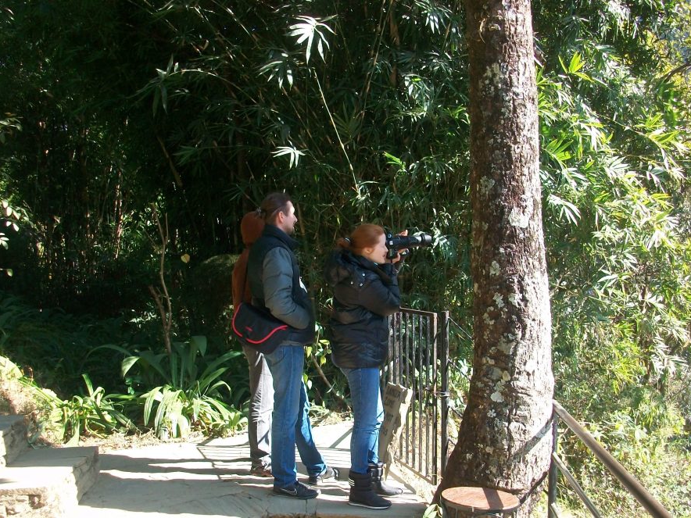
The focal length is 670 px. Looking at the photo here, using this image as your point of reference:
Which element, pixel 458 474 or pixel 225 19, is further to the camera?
pixel 225 19

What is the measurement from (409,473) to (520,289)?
1.86 meters

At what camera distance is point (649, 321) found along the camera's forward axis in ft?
18.8

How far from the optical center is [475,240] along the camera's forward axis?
3075 millimetres

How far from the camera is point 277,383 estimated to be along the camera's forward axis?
339cm

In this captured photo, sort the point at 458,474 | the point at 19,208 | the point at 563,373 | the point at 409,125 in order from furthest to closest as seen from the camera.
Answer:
1. the point at 19,208
2. the point at 563,373
3. the point at 409,125
4. the point at 458,474

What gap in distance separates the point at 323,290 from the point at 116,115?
2704mm

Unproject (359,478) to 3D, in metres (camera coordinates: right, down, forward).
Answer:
(0.07, 1.09, 3.35)

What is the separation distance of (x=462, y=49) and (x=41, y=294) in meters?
6.05

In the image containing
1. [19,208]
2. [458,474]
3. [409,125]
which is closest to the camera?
[458,474]

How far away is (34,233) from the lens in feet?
27.6

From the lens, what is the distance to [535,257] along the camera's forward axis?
9.80 ft

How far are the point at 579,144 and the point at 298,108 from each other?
2027mm

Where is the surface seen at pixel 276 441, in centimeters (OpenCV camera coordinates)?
(-35, 93, 342)

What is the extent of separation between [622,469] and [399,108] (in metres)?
3.19

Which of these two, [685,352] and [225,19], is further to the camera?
[685,352]

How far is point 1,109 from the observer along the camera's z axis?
7.64 metres

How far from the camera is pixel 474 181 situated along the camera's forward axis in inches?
122

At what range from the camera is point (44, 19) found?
18.2 feet

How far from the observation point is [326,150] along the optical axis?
16.6 feet

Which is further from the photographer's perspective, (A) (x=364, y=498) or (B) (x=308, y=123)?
(B) (x=308, y=123)

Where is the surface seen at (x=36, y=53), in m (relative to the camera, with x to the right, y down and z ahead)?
(-3.03, -2.01, 6.62)

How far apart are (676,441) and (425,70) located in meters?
5.58
